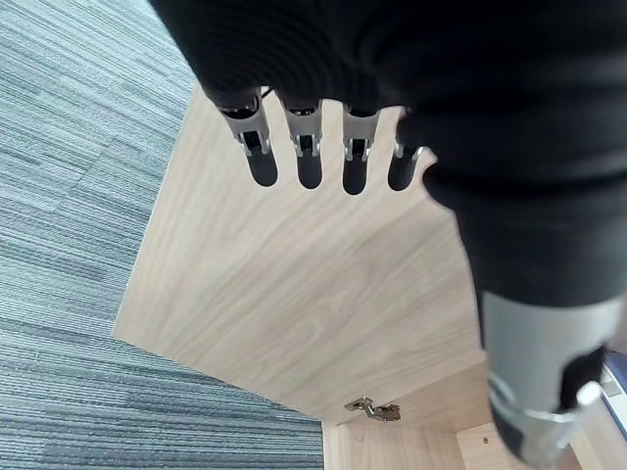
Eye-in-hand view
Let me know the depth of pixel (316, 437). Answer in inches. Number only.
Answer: 21.8
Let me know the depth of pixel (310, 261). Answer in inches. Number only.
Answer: 11.4
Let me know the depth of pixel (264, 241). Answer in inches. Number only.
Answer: 11.0
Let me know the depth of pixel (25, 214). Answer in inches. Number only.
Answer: 18.0
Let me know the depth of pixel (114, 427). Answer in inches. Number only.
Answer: 16.0
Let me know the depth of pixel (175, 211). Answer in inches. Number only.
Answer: 10.6
